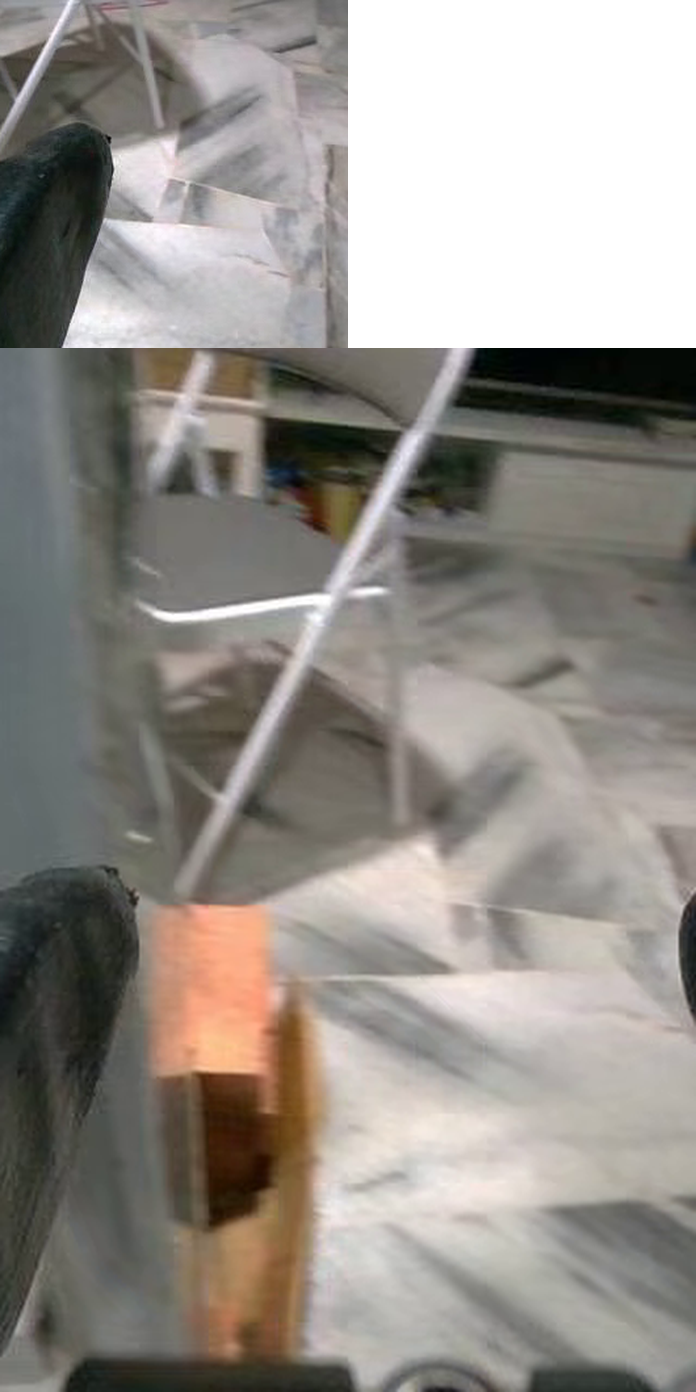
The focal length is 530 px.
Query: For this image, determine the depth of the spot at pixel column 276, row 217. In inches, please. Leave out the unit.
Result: 45.9
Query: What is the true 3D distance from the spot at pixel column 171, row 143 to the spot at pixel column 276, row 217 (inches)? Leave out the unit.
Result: 12.6
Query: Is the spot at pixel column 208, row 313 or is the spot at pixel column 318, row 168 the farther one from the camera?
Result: spot at pixel column 318, row 168
